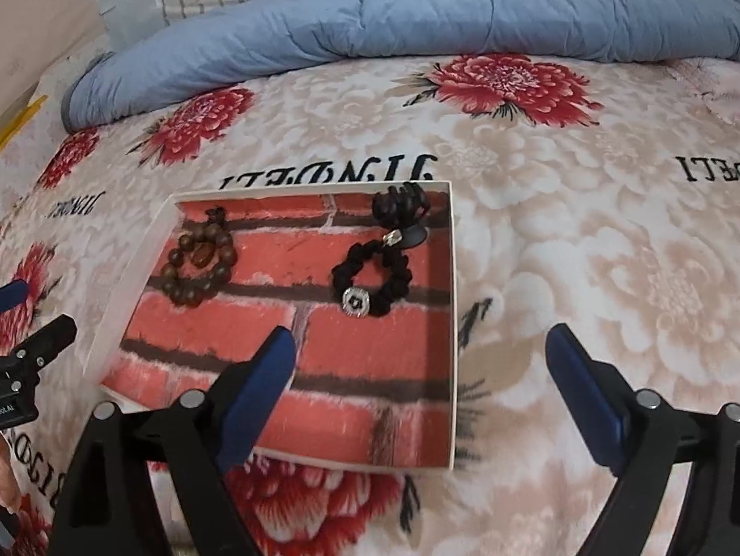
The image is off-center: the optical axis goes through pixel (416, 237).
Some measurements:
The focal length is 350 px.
- how far is the black scrunchie from the camera along each axis (x right, y down, z forward)? give three numbers in millimetres.
= -46, 57, 264
